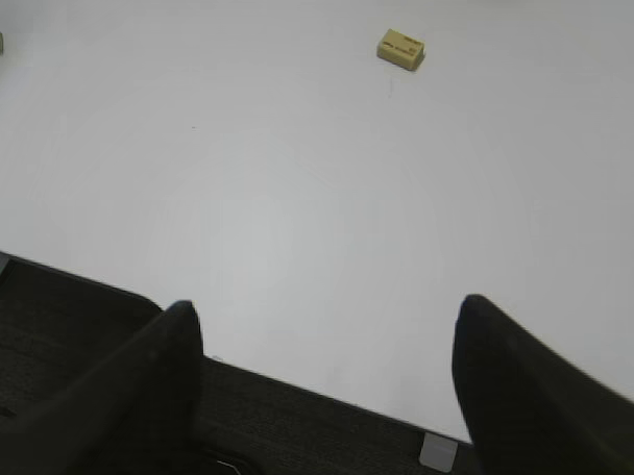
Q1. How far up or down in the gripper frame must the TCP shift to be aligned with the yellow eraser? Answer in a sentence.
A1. Shift 37 millimetres up to line up.

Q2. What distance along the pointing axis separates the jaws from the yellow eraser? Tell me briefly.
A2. Around 316 millimetres forward.

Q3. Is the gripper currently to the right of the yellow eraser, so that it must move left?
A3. nope

